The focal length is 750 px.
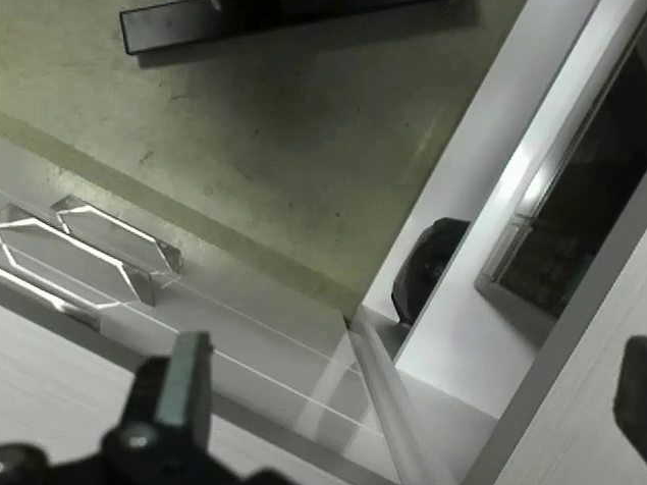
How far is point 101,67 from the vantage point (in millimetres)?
1310

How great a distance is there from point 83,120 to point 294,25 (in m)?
0.410

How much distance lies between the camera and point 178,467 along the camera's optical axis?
106 millimetres

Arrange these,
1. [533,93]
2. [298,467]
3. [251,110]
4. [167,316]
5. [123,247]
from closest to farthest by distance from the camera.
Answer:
[298,467] → [167,316] → [123,247] → [533,93] → [251,110]

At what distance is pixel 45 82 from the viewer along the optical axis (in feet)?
4.295

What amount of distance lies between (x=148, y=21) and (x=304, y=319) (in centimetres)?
57.9

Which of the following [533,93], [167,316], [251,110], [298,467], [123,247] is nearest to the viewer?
[298,467]

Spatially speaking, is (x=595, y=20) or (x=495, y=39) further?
(x=495, y=39)

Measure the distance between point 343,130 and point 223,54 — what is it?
249 mm

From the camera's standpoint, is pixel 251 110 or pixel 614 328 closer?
pixel 614 328

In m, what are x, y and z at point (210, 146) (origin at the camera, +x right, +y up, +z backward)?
(-0.202, 0.171, -1.327)

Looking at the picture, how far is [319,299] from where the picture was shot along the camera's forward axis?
4.412 feet

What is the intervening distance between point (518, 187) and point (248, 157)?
61.1 cm

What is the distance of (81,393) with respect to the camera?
424mm

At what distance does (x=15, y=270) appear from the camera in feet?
1.998

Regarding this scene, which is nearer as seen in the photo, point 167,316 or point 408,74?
point 167,316

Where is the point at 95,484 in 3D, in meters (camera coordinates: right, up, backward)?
(-0.034, -0.036, -0.108)

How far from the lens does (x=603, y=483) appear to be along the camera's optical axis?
0.441 meters

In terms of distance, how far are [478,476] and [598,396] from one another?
85 millimetres

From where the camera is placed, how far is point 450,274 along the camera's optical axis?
85.2 cm

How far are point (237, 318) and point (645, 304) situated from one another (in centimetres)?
47.7

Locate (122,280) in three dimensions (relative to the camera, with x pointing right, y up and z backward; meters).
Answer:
(-0.189, -0.036, -0.691)

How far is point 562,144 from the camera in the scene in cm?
78.1
